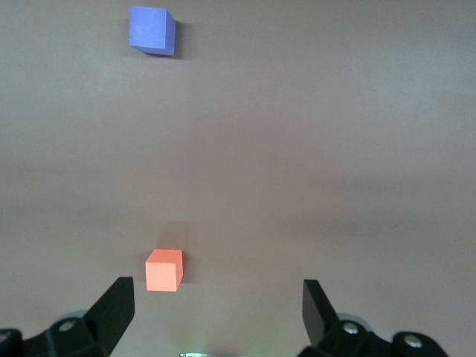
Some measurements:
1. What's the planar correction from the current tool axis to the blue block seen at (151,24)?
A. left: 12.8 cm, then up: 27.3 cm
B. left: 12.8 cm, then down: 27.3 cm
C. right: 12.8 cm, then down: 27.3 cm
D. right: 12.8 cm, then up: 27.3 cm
A
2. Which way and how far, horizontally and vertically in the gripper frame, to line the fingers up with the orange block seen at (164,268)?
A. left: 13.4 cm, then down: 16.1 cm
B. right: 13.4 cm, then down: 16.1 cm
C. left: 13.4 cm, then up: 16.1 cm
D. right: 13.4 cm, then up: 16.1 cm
A
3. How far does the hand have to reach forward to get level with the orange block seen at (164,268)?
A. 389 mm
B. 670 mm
A
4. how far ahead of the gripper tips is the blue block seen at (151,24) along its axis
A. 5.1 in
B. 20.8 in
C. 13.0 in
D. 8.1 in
C
